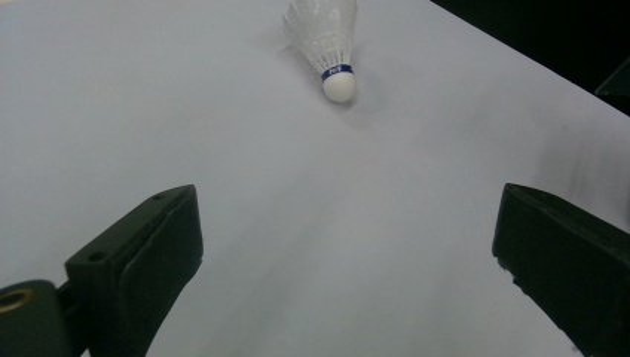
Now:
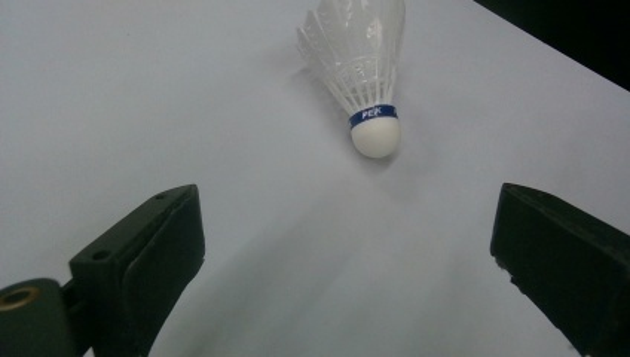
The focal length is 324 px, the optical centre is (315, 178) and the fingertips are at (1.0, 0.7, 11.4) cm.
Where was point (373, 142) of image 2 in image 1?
[337, 89]
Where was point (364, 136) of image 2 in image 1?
[331, 85]
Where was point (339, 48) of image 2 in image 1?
[312, 28]
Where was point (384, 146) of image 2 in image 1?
[345, 92]
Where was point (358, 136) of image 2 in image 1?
[327, 86]
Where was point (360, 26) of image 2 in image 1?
[325, 12]
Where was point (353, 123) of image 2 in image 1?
[324, 78]
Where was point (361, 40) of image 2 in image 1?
[326, 22]
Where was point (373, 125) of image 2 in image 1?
[336, 78]
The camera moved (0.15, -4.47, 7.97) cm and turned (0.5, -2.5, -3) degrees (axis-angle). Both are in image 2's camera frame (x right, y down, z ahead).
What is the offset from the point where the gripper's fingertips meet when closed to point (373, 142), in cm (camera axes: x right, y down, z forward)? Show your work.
Match in image 1: (337, 89)
Lens distortion: small
Without the rotation = (337, 89) rotated by (-0.5, 2.5, 3) degrees = (356, 93)
Disparity in y = 93 − 142 = -49 px
Pixels from centre = 93 − 178 = -85 px
Depth = (focal length × move down − pixels from centre × move ahead) ÷ disparity = (324 × (-4.47) − (-85) × 7.97) ÷ (-49) = (-1448.28 − (-677.45)) ÷ (-49) = -770.83 ÷ (-49) = 15.7 cm
Right of the camera = (x − centre x) × depth ÷ focal length = (373 − 315) × 15.7 ÷ 324 = 2.8 cm
Down from the camera = (y − centre y) × depth ÷ focal length = (142 − 178) × 15.7 ÷ 324 = -1.7 cm
Offset = (right, down, depth) − fingertips = (2.8, -1.7, 15.7) − (1.0, 0.7, 11.4) = (1.8, -2.4, 4.3) cm
Would the fingertips close on that exact spot? no
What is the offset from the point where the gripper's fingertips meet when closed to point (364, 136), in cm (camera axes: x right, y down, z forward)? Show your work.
Match in image 1: (331, 85)
Lens distortion: small
Without the rotation = (331, 85) rotated by (-0.5, 2.5, 3) degrees = (350, 89)
Disparity in y = 89 − 136 = -47 px
Pixels from centre = 89 − 178 = -89 px
Depth = (focal length × move down − pixels from centre × move ahead) ÷ disparity = (324 × (-4.47) − (-89) × 7.97) ÷ (-47) = (-1448.28 − (-709.33)) ÷ (-47) = -738.95 ÷ (-47) = 15.7 cm
Right of the camera = (x − centre x) × depth ÷ focal length = (364 − 315) × 15.7 ÷ 324 = 2.4 cm
Down from the camera = (y − centre y) × depth ÷ focal length = (136 − 178) × 15.7 ÷ 324 = -2.0 cm
Offset = (right, down, depth) − fingertips = (2.4, -2.0, 15.7) − (1.0, 0.7, 11.4) = (1.4, -2.7, 4.3) cm
Would the fingertips close on that exact spot? no
